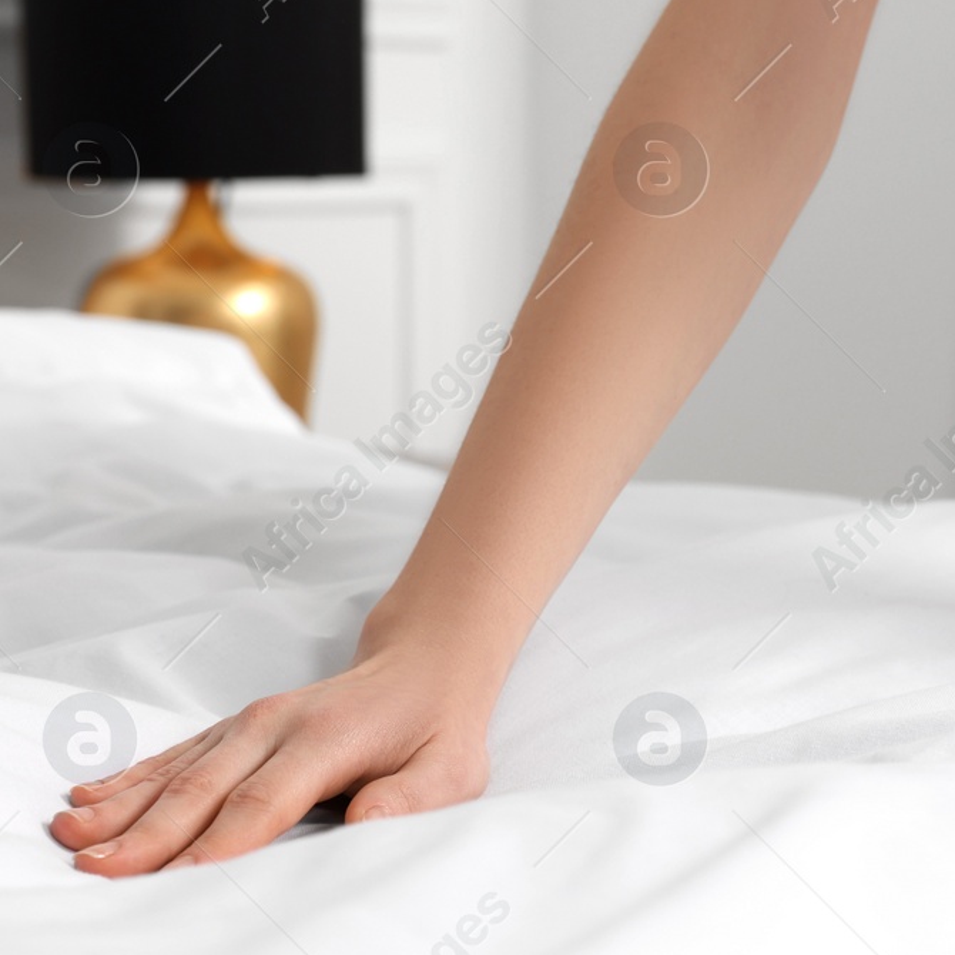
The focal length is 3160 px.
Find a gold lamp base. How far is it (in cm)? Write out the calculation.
Pixel: (217, 292)
Opposite edges: (124, 257), (311, 345)
Apparent size = sqrt((311 - 124)^2 + (345 - 257)^2) = 207 px
True size: about 17.1 cm
Depth = focal length * true size / apparent size = 3160 * 17.1 / 207 = 261.0 cm
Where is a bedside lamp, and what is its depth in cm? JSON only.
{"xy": [194, 113], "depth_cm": 249.3}
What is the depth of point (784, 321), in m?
3.352
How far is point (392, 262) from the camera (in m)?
3.134
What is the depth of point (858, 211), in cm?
334.6
